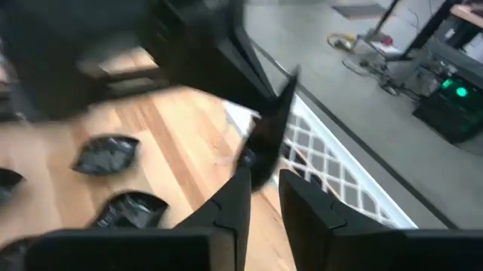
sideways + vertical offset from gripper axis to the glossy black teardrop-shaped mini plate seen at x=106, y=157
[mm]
To line the gripper up with the glossy black teardrop-shaped mini plate seen at x=106, y=157 in its own frame, it should move 234 mm left and 116 mm down.
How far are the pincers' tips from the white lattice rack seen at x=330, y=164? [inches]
The white lattice rack seen at x=330, y=164 is 10.4 in away.
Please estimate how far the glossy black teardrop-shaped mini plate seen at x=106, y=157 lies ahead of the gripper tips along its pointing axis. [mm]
270 mm along the approach axis.
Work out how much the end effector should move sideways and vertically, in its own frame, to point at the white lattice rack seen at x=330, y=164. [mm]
In the gripper frame, pointing the fingers straight at the white lattice rack seen at x=330, y=164 calls for a shift of 113 mm right and 101 mm down.
